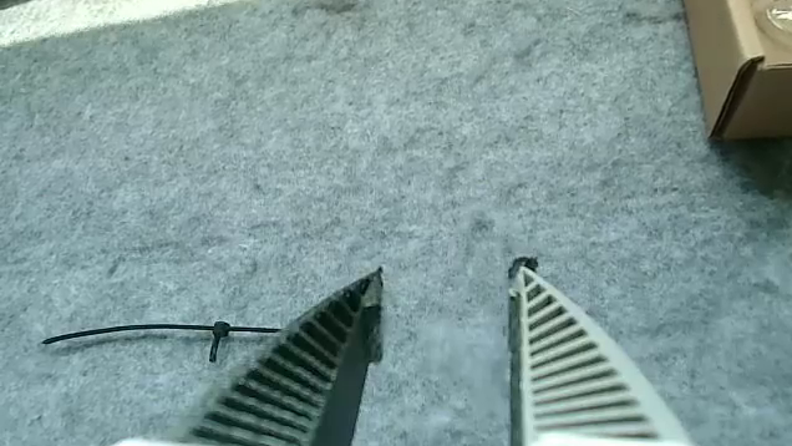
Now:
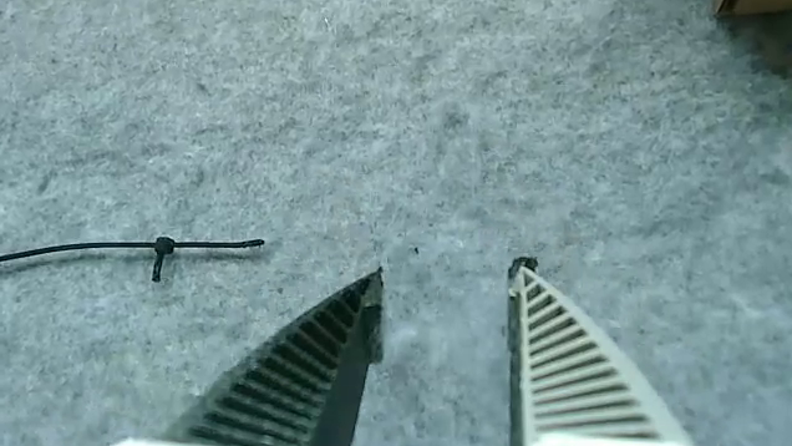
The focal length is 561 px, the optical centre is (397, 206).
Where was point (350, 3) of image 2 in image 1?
[389, 117]
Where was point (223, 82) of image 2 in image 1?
[276, 183]
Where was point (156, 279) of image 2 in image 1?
[212, 359]
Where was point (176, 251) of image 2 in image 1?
[230, 334]
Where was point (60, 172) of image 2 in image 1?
[128, 258]
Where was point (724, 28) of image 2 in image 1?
[716, 152]
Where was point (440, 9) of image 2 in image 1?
[468, 126]
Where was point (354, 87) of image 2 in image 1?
[392, 192]
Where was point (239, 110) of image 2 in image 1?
[290, 208]
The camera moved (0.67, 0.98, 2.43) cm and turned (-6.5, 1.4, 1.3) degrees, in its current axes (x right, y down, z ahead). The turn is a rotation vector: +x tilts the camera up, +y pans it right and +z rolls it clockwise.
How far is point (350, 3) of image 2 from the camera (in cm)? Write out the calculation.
Match in image 1: (389, 117)
Lens distortion: small
Corrected for the turn = (389, 117) rotated by (6.5, -1.4, -1.3) degrees = (372, 51)
Parallax in y = 51 − 3 = 48 px
Pixels from centre = 51 − 206 = -155 px
Depth = (focal length × move down − pixels from centre × move ahead) / parallax = (561 × 0.98 − (-155) × 2.43) / 48 = (549.78 − (-376.65)) / 48 = 926.43 / 48 = 19.3 cm
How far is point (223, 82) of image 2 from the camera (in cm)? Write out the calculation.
Match in image 1: (276, 183)
Lens distortion: small
Corrected for the turn = (276, 183) rotated by (6.5, -1.4, -1.3) degrees = (259, 121)
Parallax in y = 121 − 82 = 39 px
Pixels from centre = 121 − 206 = -85 px
Depth = (focal length × move down − pixels from centre × move ahead) / parallax = (561 × 0.98 − (-85) × 2.43) / 39 = (549.78 − (-206.55)) / 39 = 756.33 / 39 = 19.4 cm
